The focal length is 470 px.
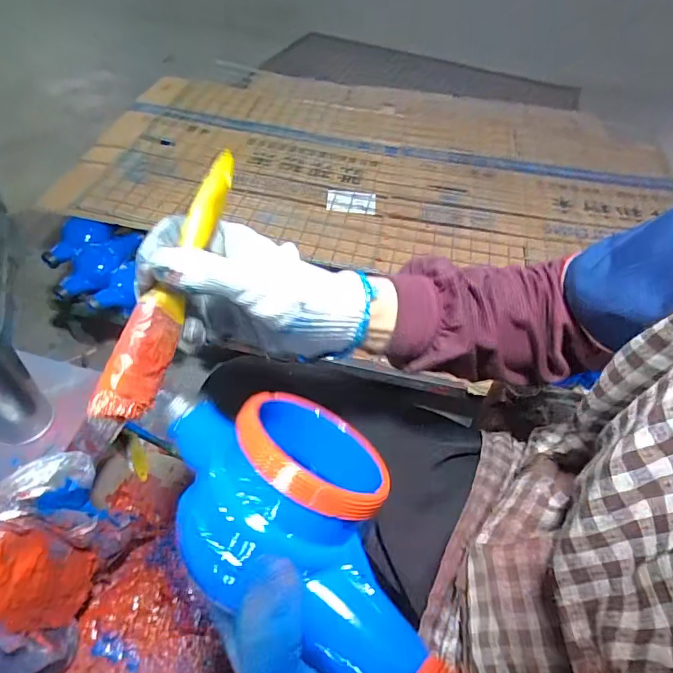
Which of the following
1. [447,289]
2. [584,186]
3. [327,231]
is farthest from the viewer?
[584,186]

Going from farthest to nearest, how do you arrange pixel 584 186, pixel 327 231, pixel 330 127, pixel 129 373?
pixel 330 127 → pixel 584 186 → pixel 327 231 → pixel 129 373

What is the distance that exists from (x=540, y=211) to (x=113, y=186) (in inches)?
35.07

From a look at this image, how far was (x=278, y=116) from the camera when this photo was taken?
1187 mm

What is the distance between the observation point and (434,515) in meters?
0.431

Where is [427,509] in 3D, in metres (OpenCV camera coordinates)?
(0.084, 0.159, 0.434)

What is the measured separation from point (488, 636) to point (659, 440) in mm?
200

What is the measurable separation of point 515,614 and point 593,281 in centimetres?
24.2

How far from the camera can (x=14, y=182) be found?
166.4 cm

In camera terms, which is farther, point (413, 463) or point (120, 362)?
point (413, 463)

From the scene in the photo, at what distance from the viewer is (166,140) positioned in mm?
1105

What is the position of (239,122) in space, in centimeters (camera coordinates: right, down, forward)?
(-24.4, -53.8, 118.4)

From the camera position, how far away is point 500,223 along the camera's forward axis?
982 mm

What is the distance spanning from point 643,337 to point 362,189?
33.37 inches

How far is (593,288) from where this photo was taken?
32.8 cm

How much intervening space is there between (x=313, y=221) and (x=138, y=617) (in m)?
0.730

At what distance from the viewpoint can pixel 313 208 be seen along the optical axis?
38.83 inches

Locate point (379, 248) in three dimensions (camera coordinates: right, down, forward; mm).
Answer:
(82, -170, 907)

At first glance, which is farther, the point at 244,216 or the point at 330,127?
the point at 330,127

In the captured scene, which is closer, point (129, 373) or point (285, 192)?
point (129, 373)

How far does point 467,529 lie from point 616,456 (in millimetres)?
191

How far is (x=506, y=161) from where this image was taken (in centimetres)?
114.4

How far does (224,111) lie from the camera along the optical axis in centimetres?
118.5
